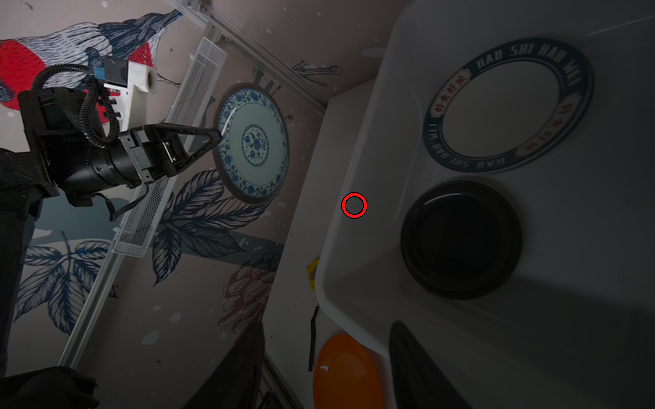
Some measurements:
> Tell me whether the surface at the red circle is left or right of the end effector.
Right
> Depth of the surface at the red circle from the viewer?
31.8 cm
